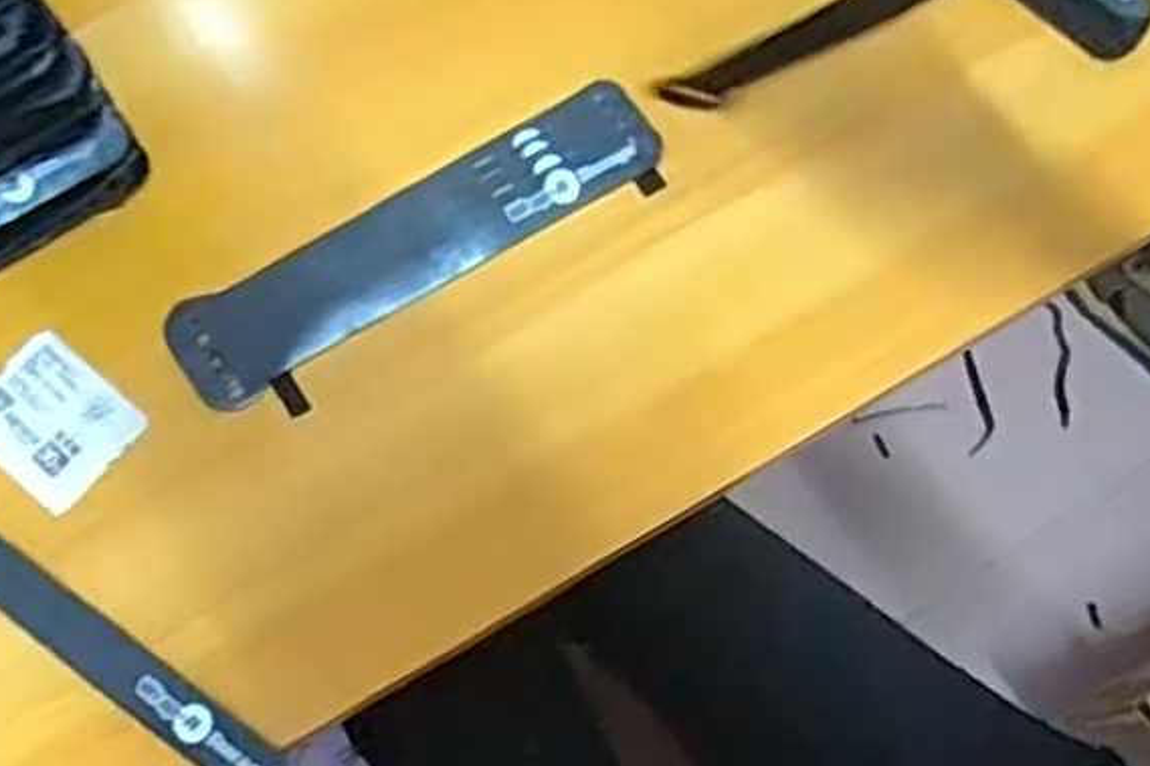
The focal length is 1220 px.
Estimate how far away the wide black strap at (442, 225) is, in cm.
46.8
